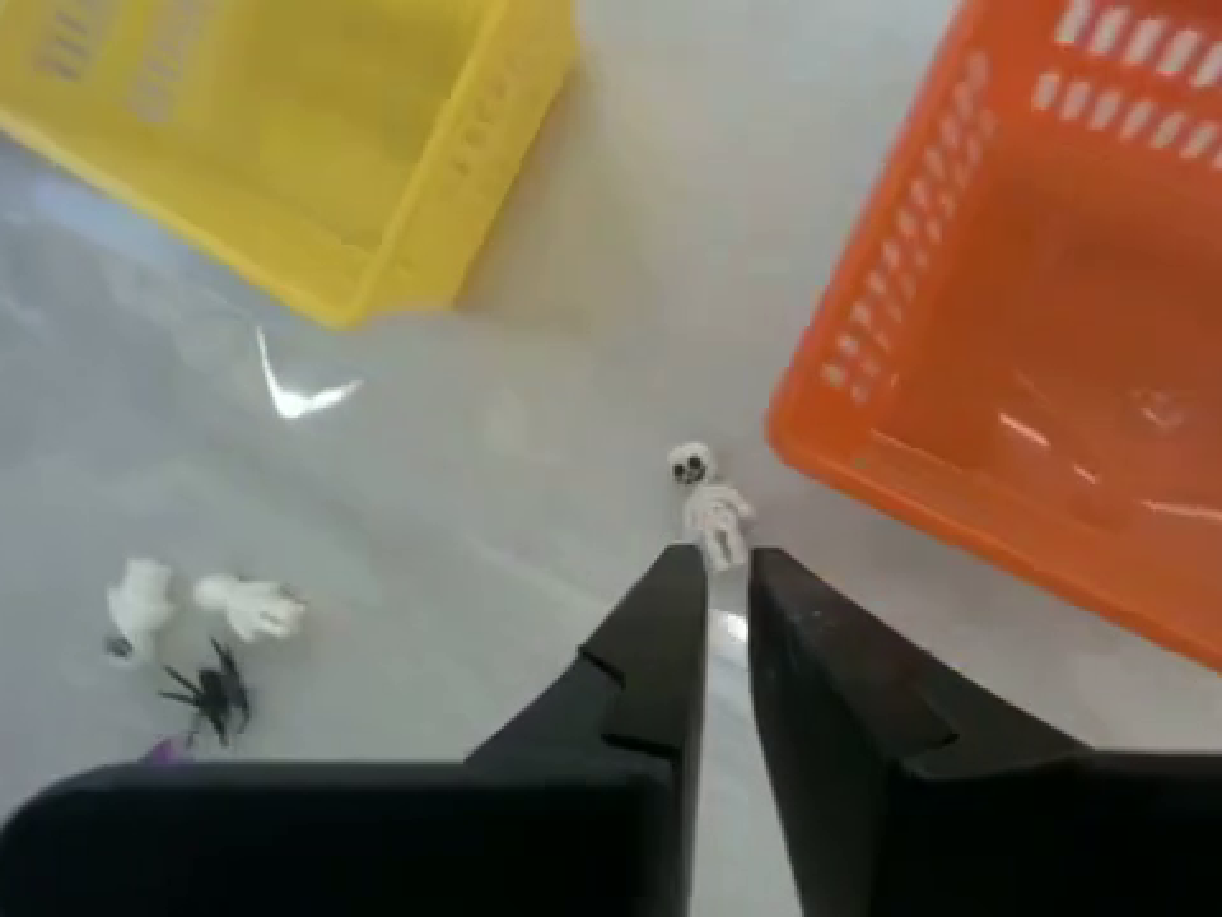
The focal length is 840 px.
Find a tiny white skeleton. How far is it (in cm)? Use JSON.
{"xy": [714, 505], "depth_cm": 23.0}
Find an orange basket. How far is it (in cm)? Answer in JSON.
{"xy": [1134, 378], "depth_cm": 20.0}
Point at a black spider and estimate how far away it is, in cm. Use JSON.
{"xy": [217, 696], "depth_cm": 27.2}
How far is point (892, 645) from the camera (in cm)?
7.8
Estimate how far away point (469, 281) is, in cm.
25.2
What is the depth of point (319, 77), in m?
0.263
